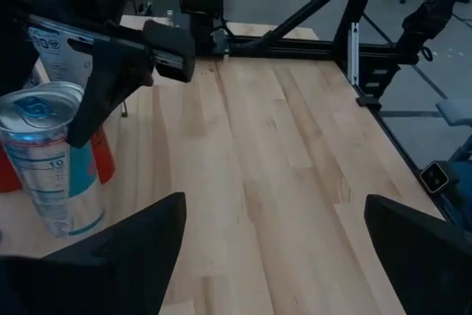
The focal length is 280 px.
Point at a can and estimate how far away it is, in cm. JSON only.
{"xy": [33, 113], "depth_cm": 18.9}
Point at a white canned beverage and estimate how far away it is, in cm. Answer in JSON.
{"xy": [68, 64], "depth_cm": 33.0}
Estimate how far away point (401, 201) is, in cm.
49.3
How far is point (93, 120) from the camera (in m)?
0.200
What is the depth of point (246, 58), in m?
0.709
